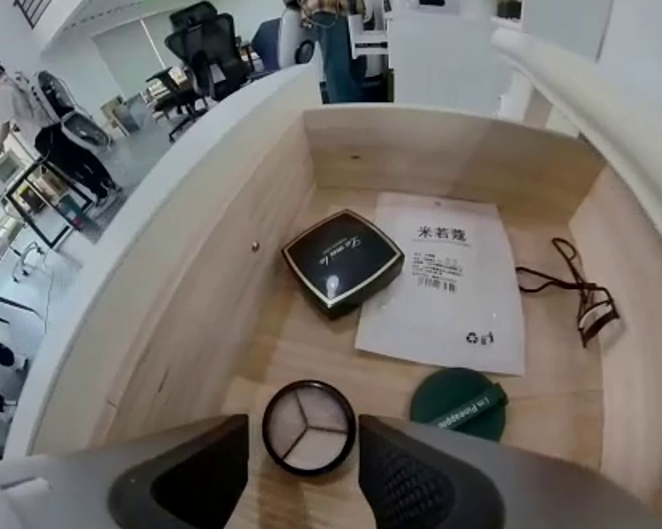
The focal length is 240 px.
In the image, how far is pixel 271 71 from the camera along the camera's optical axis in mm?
1772

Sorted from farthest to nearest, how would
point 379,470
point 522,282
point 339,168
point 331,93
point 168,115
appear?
point 168,115 → point 331,93 → point 339,168 → point 522,282 → point 379,470

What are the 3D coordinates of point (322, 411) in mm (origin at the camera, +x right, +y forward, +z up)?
(-4, 125, -85)

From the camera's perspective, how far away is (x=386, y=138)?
19.5 cm

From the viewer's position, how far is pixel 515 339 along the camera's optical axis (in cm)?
13.5

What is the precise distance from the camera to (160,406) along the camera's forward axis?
0.278 feet

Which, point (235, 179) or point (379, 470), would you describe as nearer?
point (379, 470)

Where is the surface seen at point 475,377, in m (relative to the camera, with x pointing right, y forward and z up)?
(0.085, 0.120, -0.062)

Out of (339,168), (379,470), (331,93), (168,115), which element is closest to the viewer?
(379,470)

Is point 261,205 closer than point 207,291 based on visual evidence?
No

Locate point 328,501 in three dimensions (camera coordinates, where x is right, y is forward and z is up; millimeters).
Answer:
(2, 95, -127)

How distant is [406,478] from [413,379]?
0.079m

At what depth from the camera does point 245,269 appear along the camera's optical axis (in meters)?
0.145

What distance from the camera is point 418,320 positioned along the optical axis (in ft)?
0.501

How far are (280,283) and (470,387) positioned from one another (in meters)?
0.146

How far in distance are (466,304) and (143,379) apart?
19.0 centimetres

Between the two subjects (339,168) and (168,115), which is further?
(168,115)

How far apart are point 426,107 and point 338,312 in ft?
0.552

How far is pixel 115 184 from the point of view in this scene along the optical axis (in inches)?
72.92

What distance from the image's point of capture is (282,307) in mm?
172

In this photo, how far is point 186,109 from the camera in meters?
2.283

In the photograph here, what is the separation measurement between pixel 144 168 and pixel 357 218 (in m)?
2.830

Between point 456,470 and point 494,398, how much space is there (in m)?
0.085
